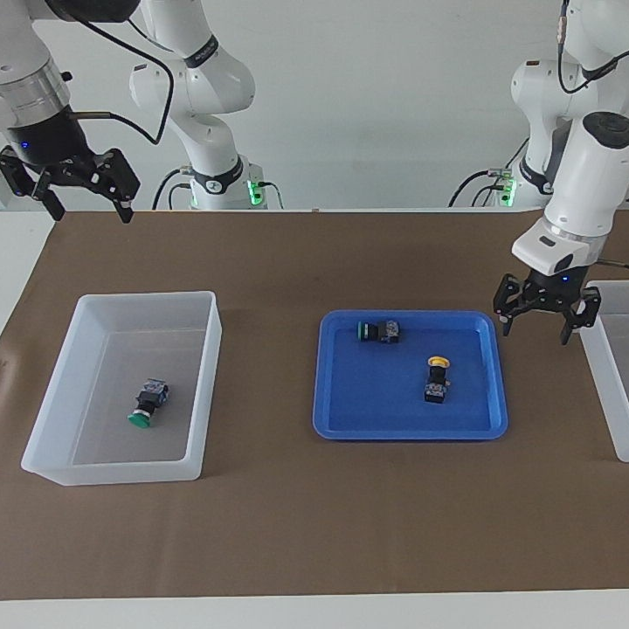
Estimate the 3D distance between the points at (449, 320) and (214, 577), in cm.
59.2
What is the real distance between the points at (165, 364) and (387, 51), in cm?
113.9
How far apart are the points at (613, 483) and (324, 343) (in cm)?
55.3
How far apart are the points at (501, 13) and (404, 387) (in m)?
1.144
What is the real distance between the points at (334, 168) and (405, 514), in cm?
139.9
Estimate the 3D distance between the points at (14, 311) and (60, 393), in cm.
30.5
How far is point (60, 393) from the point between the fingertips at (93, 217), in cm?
33.5
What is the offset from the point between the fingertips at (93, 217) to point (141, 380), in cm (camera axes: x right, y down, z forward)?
-5.2, 24.8, 25.2
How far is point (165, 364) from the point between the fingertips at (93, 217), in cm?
35.9
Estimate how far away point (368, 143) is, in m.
1.854
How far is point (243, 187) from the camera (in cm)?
133.5
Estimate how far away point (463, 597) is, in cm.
78.1
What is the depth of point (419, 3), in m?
1.480
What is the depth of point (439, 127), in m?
1.820
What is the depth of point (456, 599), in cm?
77.7
